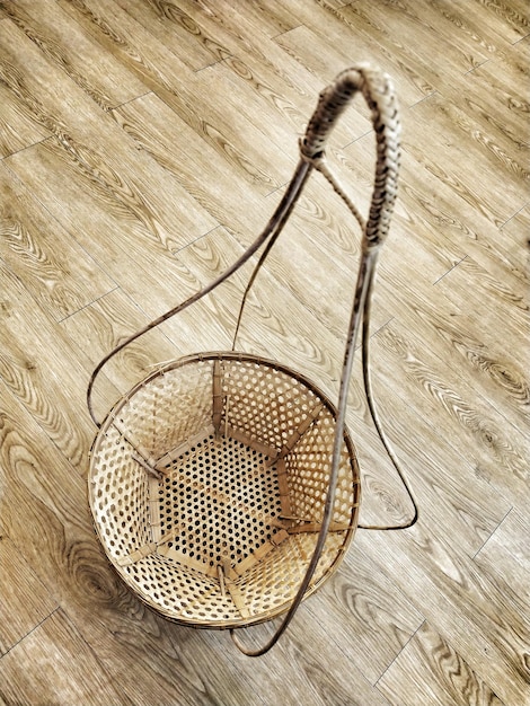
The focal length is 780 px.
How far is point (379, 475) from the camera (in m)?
0.880
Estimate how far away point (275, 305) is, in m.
0.982
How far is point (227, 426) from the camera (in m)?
0.789
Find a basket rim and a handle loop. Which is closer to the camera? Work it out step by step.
Basket rim: at (337, 553), depth ~ 65.6 cm
Handle loop: at (367, 272), depth ~ 50.8 cm
Compare the depths: 50.8 < 65.6
Closer to the camera: handle loop
